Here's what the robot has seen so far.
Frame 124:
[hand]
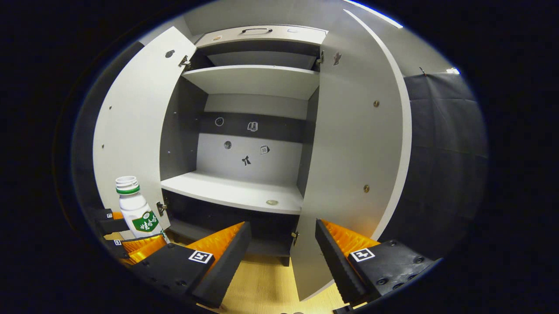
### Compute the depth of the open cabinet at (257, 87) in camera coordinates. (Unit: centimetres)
48 centimeters

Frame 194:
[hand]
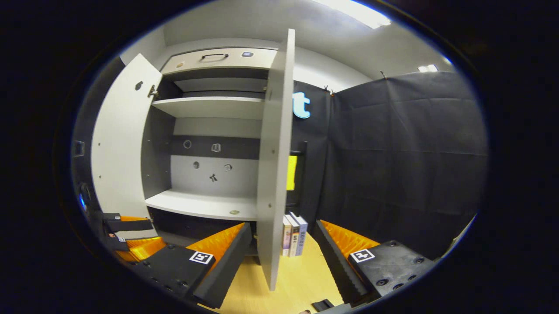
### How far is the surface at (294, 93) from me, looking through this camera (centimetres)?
99 centimeters

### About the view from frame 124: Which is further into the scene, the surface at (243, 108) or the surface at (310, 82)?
the surface at (243, 108)

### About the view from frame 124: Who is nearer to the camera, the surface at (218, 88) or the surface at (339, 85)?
the surface at (339, 85)

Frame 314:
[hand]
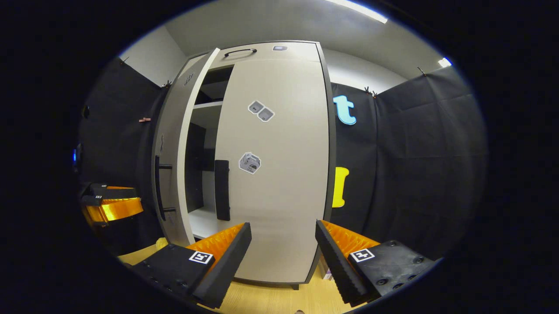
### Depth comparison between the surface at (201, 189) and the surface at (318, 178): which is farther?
the surface at (201, 189)

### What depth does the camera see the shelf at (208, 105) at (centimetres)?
34 centimeters

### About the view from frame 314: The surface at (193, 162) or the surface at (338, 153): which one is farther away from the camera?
the surface at (338, 153)

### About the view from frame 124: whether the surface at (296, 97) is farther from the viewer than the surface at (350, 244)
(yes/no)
yes

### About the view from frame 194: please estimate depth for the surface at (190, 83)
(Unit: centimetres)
47 centimeters

